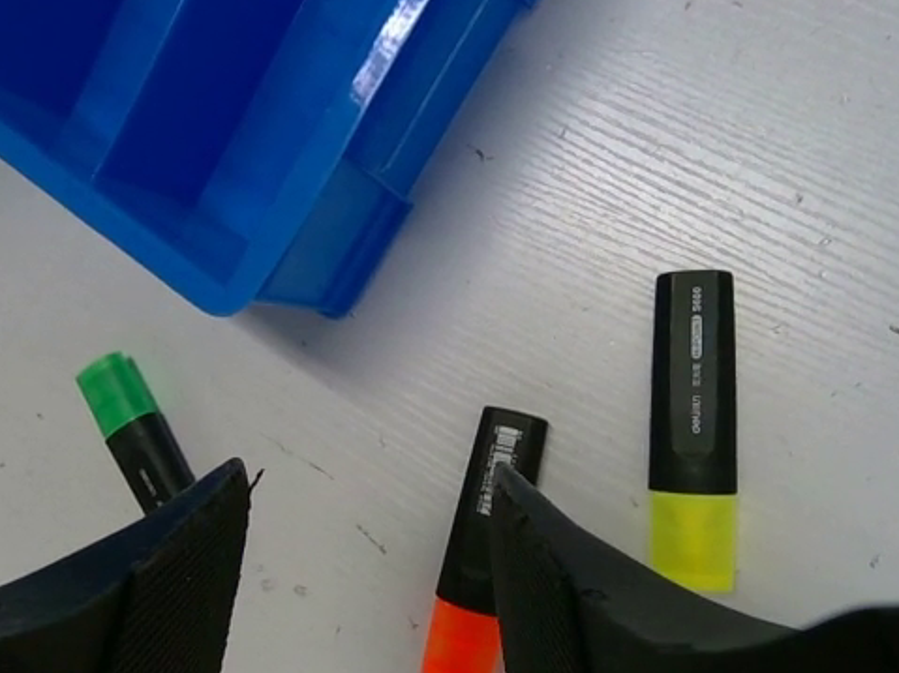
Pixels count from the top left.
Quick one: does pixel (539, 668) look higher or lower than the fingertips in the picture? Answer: Lower.
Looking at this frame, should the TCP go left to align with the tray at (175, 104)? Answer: Yes.
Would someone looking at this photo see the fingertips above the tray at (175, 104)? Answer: No.
